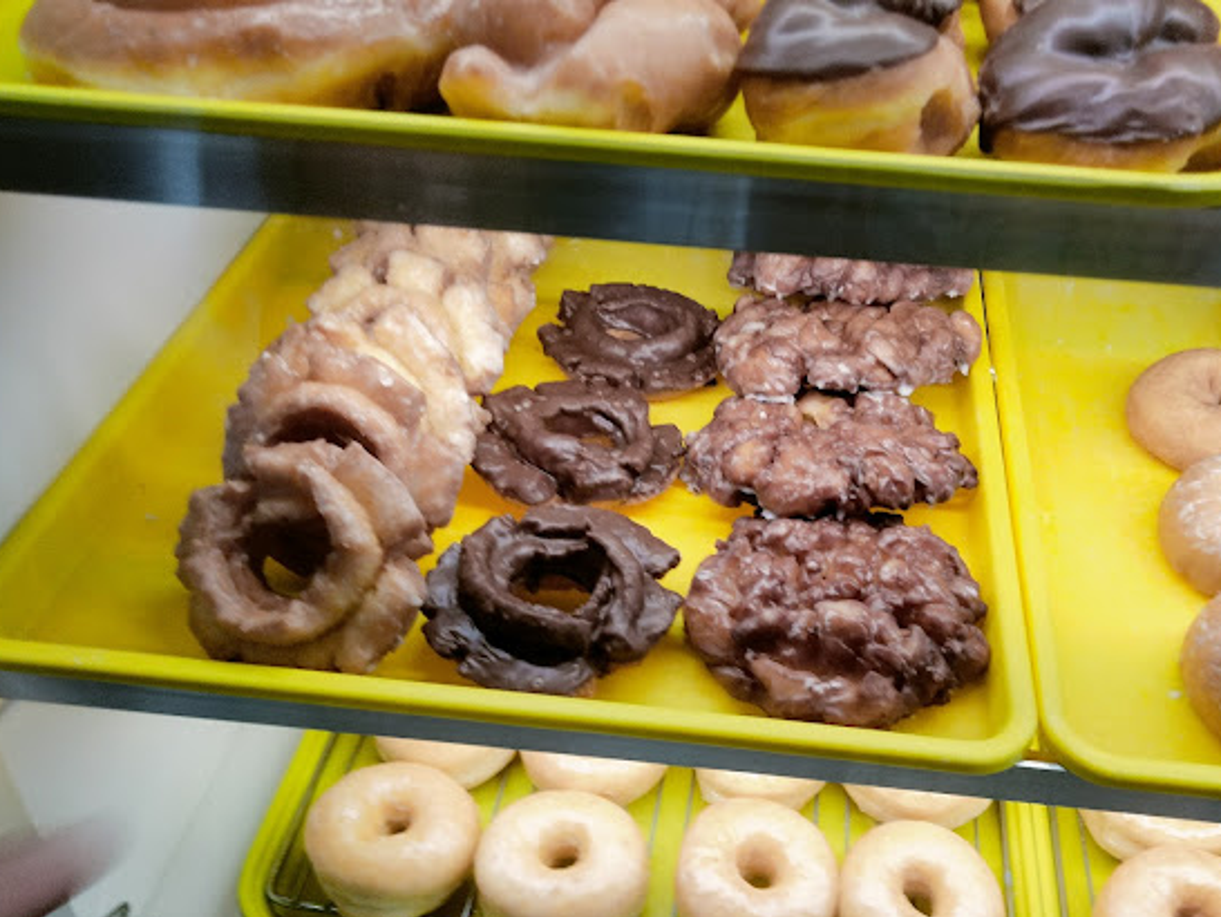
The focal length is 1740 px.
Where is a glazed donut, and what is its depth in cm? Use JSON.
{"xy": [837, 618], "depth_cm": 71.9}
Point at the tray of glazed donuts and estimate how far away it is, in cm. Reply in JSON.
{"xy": [649, 880], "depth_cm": 86.3}
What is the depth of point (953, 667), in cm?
71.4
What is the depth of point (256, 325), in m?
0.845
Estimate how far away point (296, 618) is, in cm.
67.4
